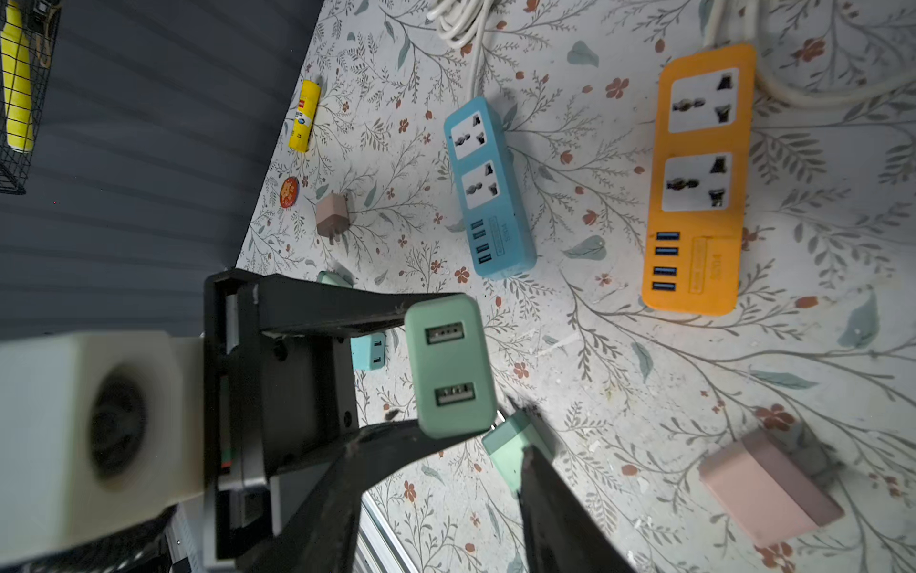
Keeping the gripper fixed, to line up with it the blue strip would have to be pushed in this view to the left.
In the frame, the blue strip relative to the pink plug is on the left.
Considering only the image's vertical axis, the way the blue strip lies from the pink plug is up.
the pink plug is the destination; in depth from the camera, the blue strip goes closer
